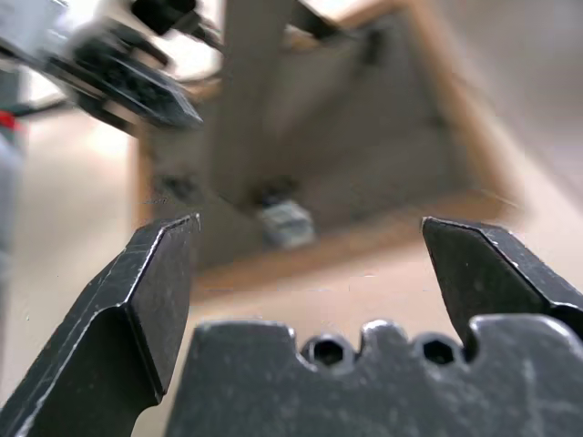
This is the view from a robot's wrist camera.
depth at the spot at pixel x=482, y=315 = 7.3 cm
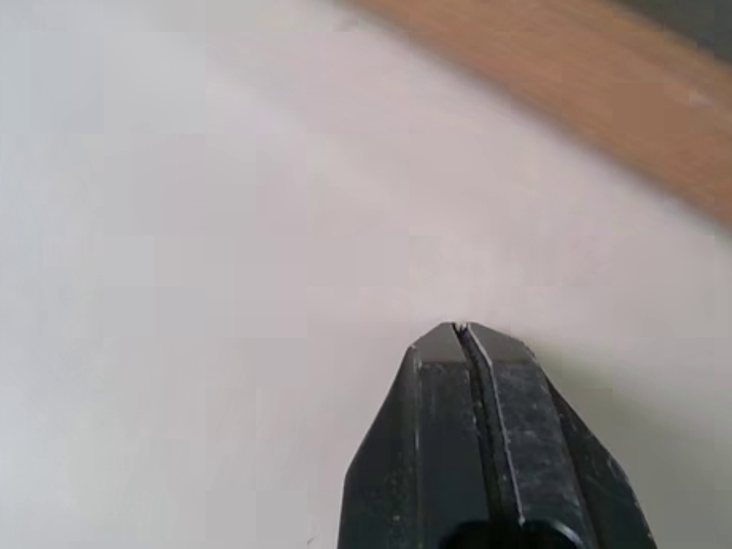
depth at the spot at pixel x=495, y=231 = 11.1 cm
